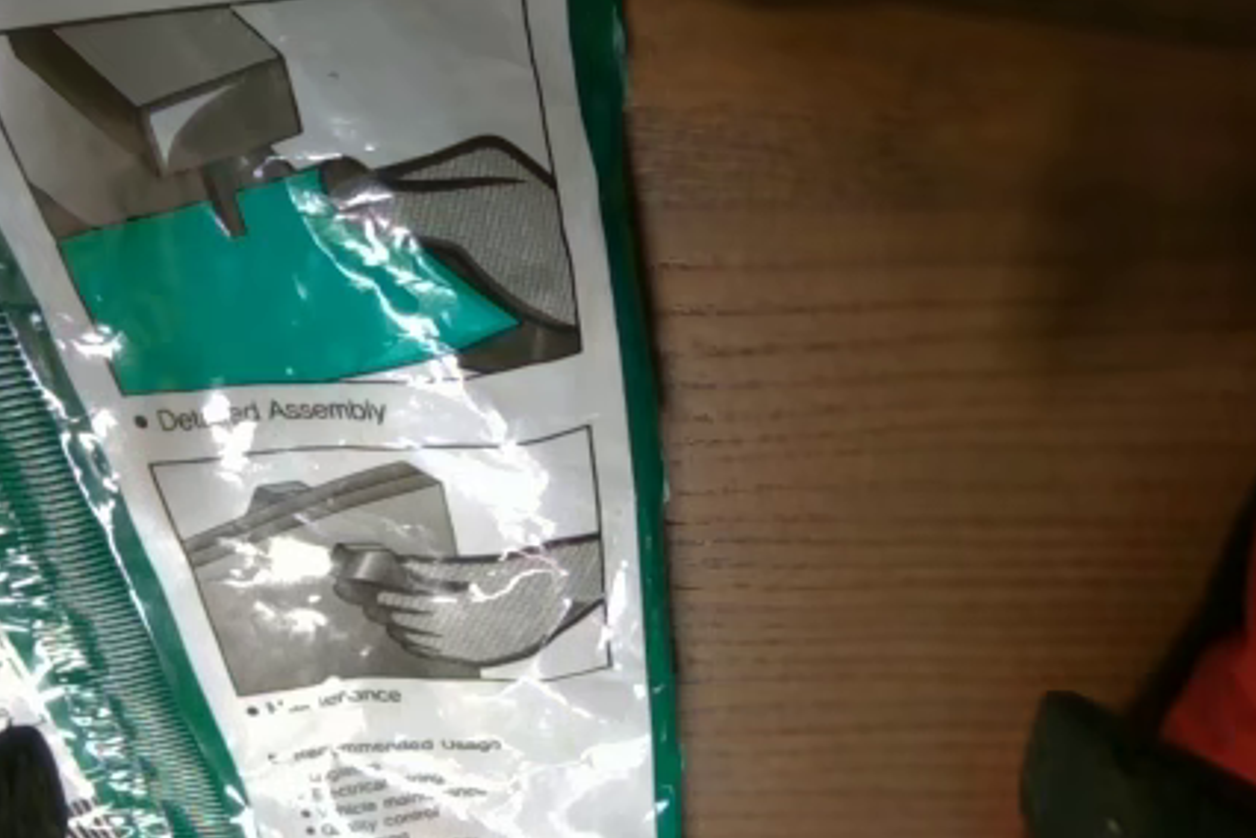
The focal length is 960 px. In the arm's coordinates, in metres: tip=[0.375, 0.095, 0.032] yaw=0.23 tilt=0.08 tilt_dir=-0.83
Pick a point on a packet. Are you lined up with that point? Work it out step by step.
Packet: at (263, 423)
Going straight down, the gripper lands at: (509, 608)
Error right in the picture ~ -0.027 m
Error up in the picture ~ 0.028 m
Picture right, in the arm's axes = (cos(yaw), sin(yaw)) = (cos(0.23), sin(0.23)) = (0.974, 0.228)
Picture up, in the arm's axes = (-sin(yaw), cos(yaw)) = (-0.228, 0.974)
Move = error right * picture right + error up * picture up = -0.027 * (0.974, 0.228) + 0.028 * (-0.228, 0.974) = (-0.033, 0.021) m
New position = tip + move = (0.375, 0.095) + (-0.033, 0.021) = (0.342, 0.116) m
Distance to move = sqrt((-0.033)**2 + 0.021**2) = 0.039 m
Lined up (within 0.02 m)? 0.039 >= 0.02, so no
